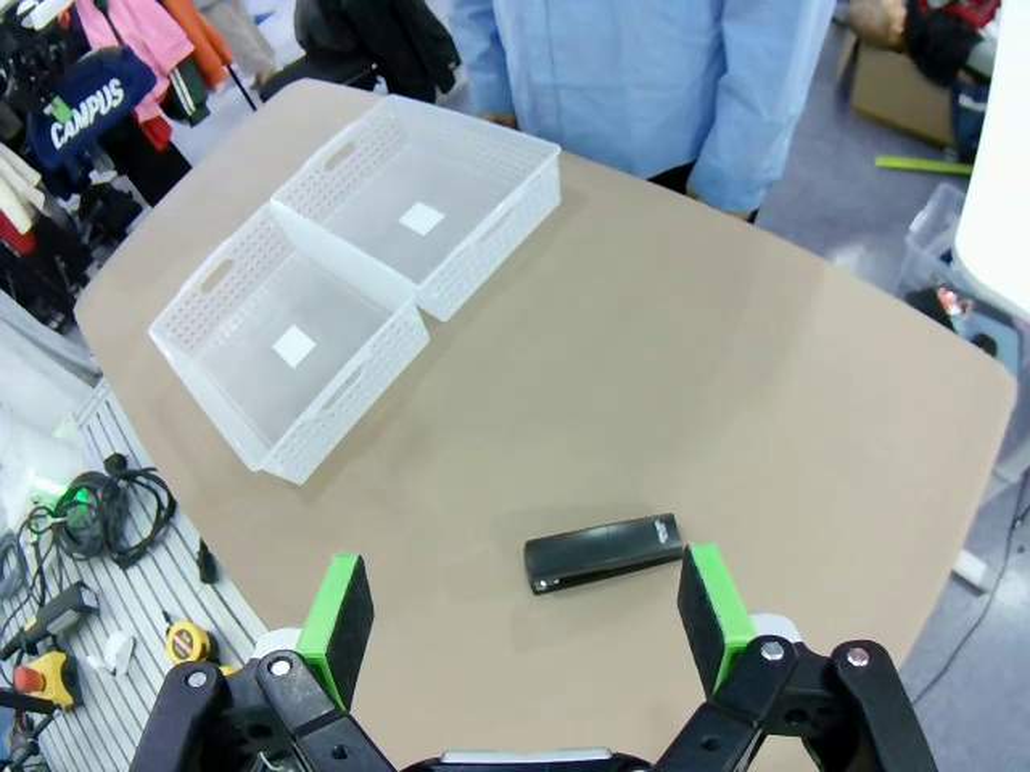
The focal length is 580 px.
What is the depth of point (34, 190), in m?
1.267
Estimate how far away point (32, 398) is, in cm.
149.2
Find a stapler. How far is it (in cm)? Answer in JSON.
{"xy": [605, 552], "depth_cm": 40.2}
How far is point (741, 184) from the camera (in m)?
0.597
